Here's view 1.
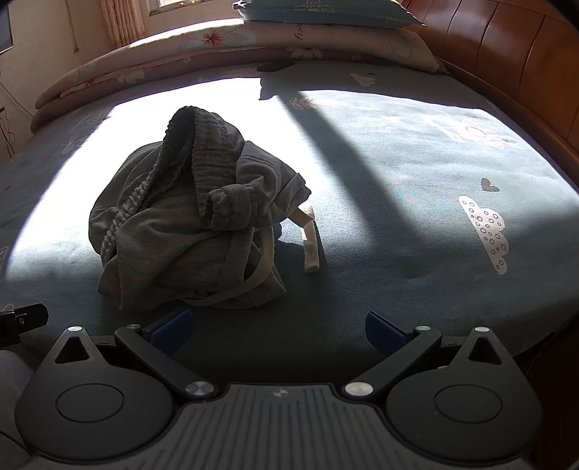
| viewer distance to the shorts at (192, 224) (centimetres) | 20.1 |
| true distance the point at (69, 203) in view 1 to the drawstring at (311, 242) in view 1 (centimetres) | 42.8 |
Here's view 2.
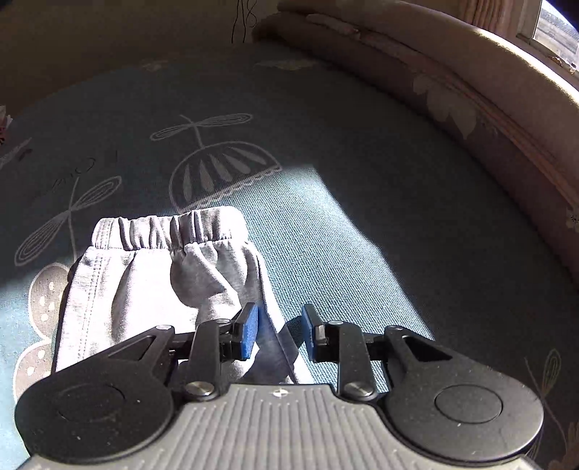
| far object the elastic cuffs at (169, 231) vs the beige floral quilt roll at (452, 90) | beige floral quilt roll |
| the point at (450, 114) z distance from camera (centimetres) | 29.8 |
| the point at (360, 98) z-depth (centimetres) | 34.4 |
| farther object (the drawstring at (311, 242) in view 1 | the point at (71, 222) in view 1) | point at (71, 222) in view 1 |
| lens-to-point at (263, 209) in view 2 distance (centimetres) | 20.2 |
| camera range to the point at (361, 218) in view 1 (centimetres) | 29.6 |
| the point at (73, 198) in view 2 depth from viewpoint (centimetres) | 20.4 |
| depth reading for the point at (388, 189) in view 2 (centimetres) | 22.8 |
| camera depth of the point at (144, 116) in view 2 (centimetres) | 29.0 |
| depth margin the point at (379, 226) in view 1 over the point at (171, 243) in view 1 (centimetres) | 9.8 |
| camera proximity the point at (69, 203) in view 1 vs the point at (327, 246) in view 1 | point at (327, 246) in view 1 |
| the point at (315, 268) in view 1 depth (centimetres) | 25.5 |
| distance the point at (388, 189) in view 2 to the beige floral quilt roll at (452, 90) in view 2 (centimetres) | 23.4 |
